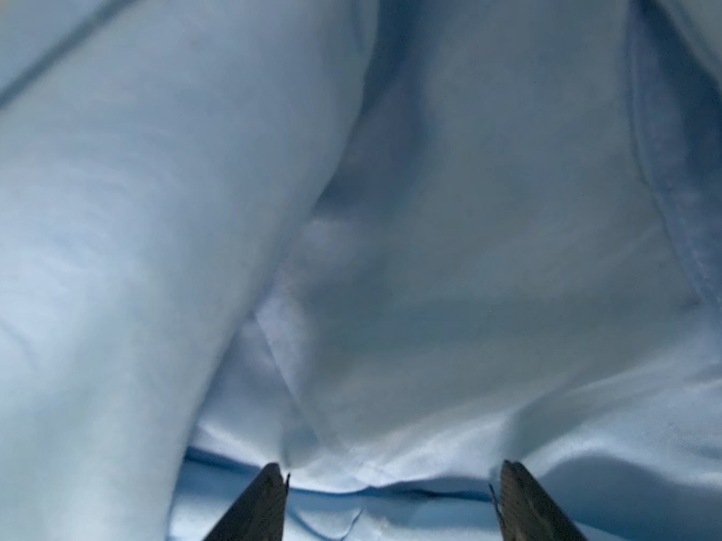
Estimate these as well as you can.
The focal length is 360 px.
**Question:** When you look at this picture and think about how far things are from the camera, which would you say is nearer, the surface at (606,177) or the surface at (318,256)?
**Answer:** surface at (606,177)

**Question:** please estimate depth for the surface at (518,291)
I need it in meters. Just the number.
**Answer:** 0.090

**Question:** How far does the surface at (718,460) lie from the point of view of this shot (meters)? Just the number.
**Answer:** 0.086

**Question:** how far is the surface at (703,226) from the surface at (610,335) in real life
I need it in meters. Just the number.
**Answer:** 0.030

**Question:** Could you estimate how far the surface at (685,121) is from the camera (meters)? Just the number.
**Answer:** 0.068

